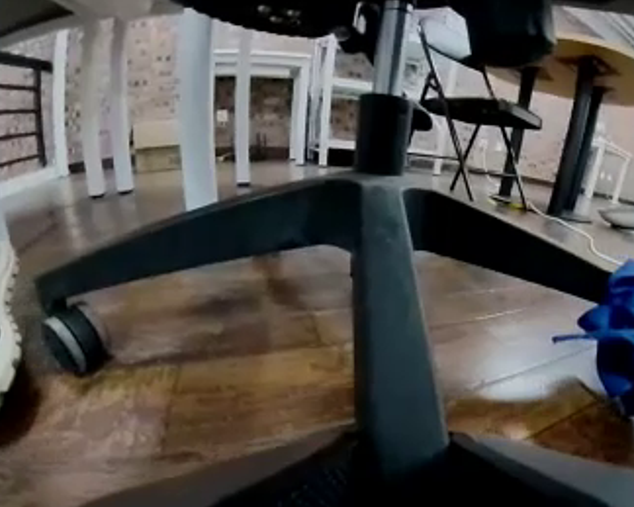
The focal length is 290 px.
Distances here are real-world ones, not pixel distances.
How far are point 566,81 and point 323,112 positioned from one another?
1509 millimetres

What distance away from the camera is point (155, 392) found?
0.244 m

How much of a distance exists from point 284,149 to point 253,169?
0.933m

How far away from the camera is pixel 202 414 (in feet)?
0.729

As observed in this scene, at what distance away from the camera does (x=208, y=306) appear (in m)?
0.380

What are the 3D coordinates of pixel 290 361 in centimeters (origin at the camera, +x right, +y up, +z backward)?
(-2.9, -10.4, -28.1)

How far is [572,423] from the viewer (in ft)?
0.550

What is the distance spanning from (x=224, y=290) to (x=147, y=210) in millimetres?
623

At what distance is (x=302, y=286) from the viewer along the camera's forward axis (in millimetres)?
424

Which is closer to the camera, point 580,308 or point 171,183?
point 580,308

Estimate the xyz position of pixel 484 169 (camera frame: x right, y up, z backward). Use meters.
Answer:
(1.736, 0.960, -2.787)

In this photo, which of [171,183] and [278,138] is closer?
[171,183]

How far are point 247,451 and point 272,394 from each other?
57 mm

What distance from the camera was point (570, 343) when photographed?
0.268 m

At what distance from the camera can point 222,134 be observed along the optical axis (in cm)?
252.4

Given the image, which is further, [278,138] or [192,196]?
[278,138]

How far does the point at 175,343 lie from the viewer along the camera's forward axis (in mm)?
309
